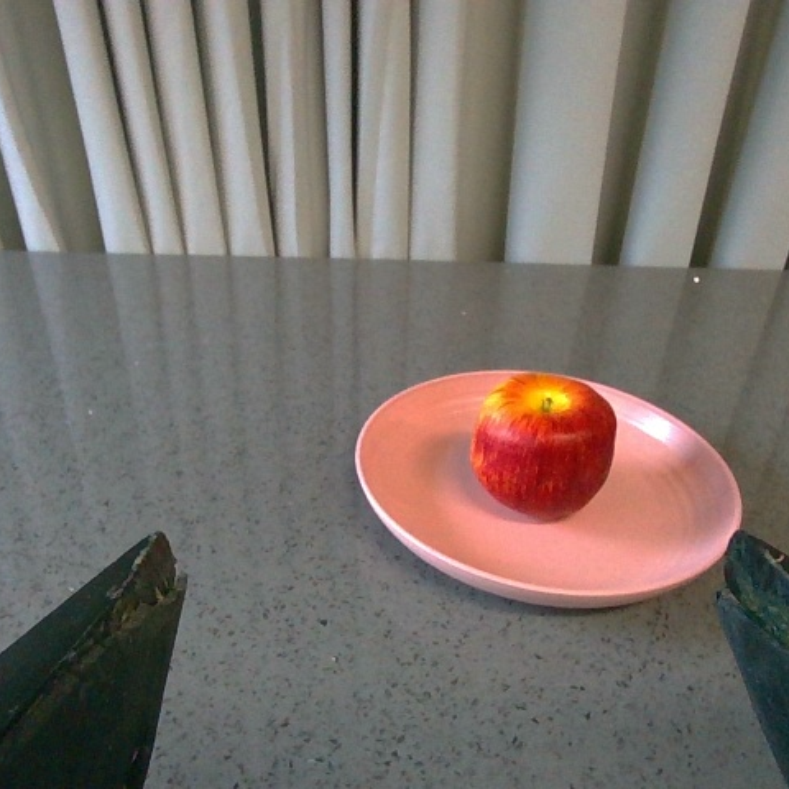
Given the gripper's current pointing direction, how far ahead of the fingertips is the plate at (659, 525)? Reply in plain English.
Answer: To be level with the plate at (659, 525), the gripper must still advance 7 inches.
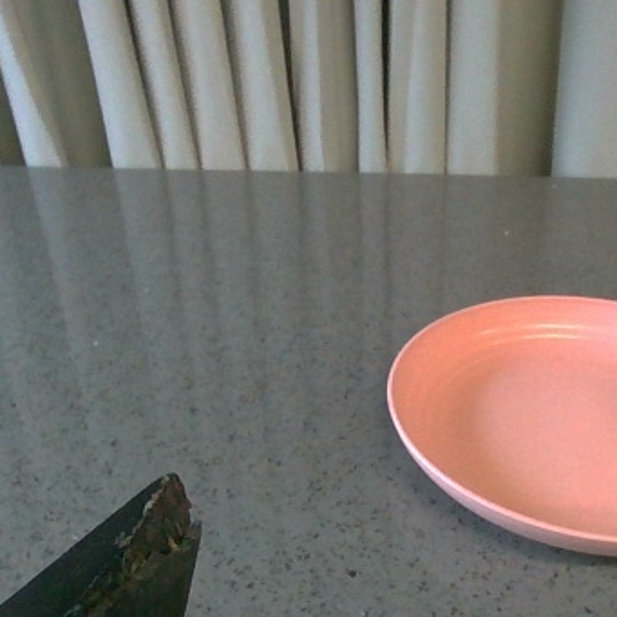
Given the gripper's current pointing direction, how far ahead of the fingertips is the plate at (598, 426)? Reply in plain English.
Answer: To be level with the plate at (598, 426), the gripper must still advance 8 inches.
